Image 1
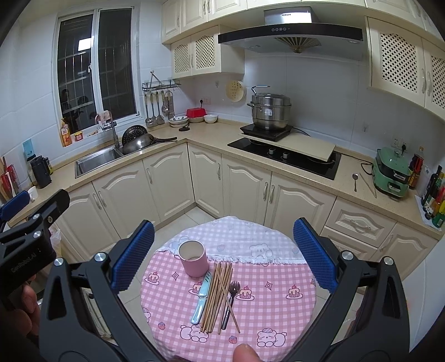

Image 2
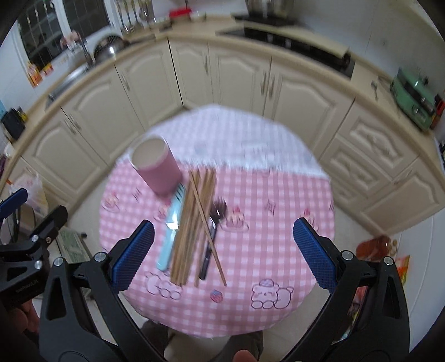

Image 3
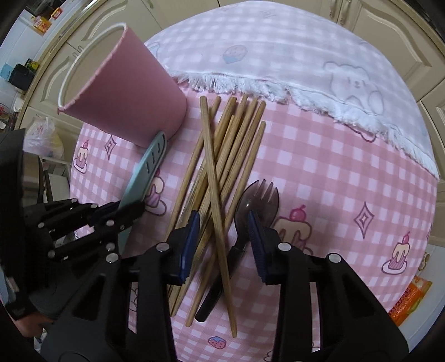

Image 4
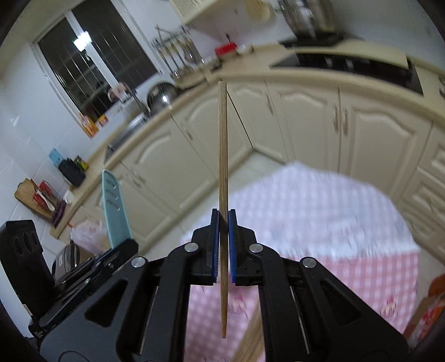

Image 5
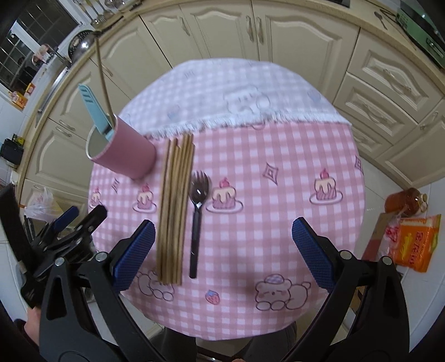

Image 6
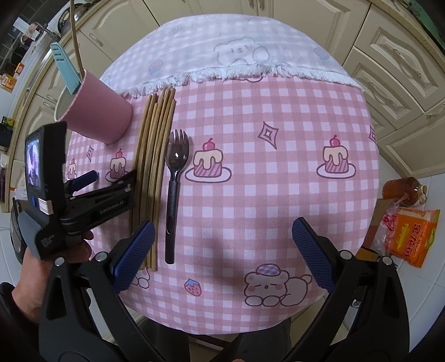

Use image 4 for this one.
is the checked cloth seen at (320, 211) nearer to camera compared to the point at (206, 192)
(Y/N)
Y
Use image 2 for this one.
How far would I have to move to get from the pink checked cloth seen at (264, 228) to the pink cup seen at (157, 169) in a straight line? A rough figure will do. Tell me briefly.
Around 0.2 m.
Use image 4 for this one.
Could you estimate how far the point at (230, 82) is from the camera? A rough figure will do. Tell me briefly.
1.0 m, roughly.
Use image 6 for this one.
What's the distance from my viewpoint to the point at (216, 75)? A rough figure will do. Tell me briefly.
Estimated at 0.2 m.
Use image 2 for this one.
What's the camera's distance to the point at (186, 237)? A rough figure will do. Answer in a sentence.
It's about 0.3 m away.
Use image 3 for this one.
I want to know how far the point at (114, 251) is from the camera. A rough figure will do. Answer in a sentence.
That's 0.1 m.
